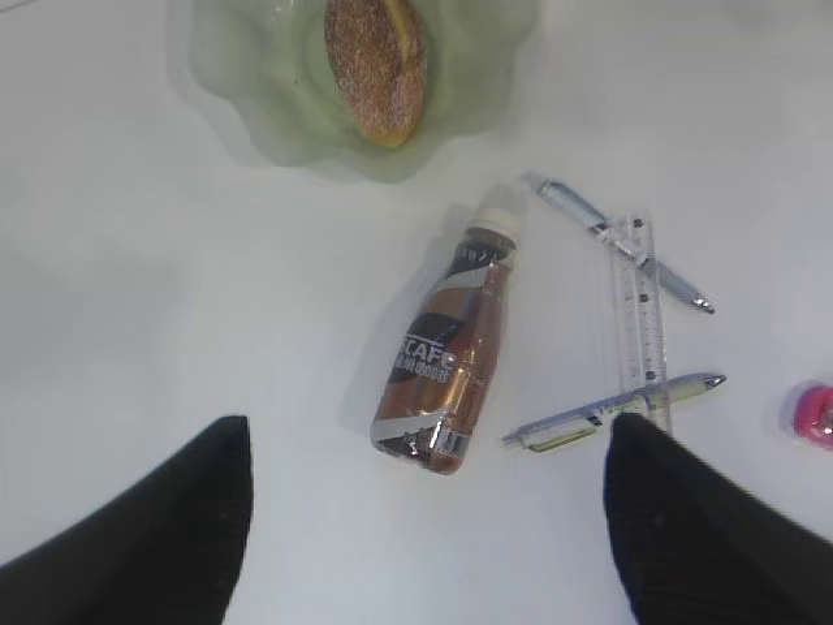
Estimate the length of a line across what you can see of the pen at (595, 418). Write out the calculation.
Actual size ~ 13.9 cm
Endpoints: (518, 443), (725, 377)
Size in the image = sqrt((725 - 518)**2 + (443 - 377)**2) = 217 px
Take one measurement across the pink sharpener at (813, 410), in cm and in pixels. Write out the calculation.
Actual size ~ 3.3 cm
Endpoints: (813, 388), (813, 442)
Size in the image = 442 - 388 = 54 px
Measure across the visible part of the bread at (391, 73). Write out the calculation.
Actual size ~ 5.7 cm
Endpoints: (333, 73), (426, 73)
Size in the image = 426 - 333 = 93 px
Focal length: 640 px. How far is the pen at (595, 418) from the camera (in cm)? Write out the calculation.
Depth = focal length * actual size / size in the image = 640 * 13.9 / 217 = 41.0 cm
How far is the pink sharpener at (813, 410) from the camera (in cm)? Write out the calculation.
Depth = focal length * actual size / size in the image = 640 * 3.3 / 54 = 39.1 cm
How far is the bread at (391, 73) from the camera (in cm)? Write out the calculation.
Depth = focal length * actual size / size in the image = 640 * 5.7 / 93 = 39.2 cm
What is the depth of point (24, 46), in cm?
45.4
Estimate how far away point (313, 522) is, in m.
0.409
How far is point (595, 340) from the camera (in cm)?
42.1
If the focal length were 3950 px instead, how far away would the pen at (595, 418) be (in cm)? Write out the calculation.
Depth = focal length * actual size / size in the image = 3950 * 13.9 / 217 = 253.0 cm
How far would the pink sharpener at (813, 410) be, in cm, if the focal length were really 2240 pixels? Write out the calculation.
Depth = focal length * actual size / size in the image = 2240 * 3.3 / 54 = 136.9 cm
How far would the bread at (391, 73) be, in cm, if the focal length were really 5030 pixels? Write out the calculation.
Depth = focal length * actual size / size in the image = 5030 * 5.7 / 93 = 308.3 cm
